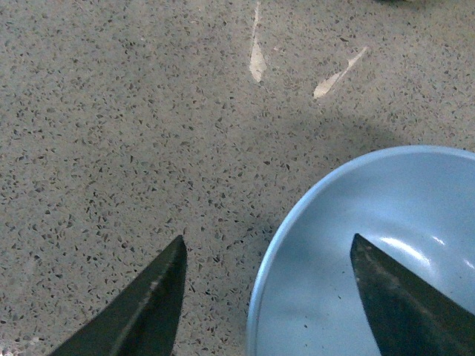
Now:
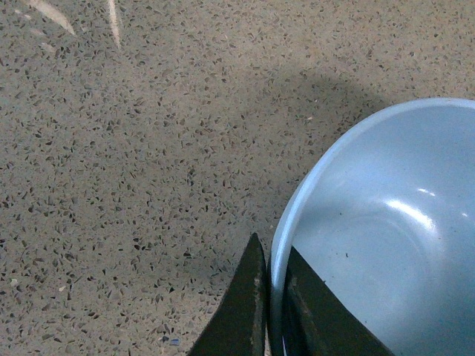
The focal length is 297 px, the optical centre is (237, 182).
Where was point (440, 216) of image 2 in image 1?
out of view
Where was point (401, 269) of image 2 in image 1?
out of view
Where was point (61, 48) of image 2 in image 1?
[390, 113]
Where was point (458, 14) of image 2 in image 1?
out of view
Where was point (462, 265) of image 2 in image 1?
out of view
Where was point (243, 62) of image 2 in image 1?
out of view
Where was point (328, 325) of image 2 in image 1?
on the gripper
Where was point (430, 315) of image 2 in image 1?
out of view
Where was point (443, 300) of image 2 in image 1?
out of view
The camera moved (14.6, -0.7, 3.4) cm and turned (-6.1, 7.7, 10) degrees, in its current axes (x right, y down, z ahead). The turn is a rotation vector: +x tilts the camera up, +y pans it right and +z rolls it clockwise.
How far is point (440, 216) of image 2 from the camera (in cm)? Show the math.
In image 1: out of view, so can't triangulate
Depth ~ 13.9 cm
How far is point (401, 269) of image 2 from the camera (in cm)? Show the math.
In image 1: out of view, so can't triangulate
Depth ~ 13.9 cm
